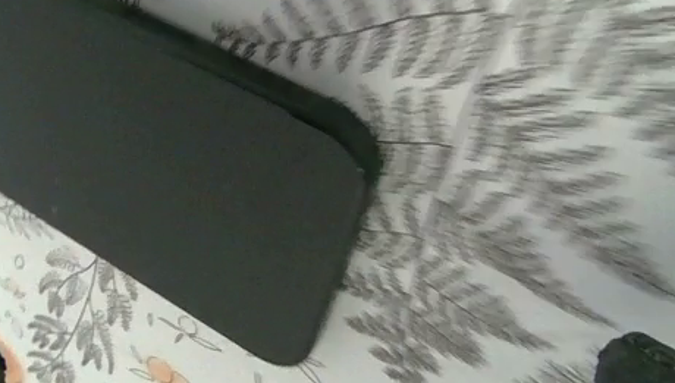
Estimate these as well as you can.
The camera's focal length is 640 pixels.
depth at the black phone at 104,165 ... 150 millimetres
the spot at pixel 631,256 camera distance ... 107 millimetres
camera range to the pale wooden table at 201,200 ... not in this picture
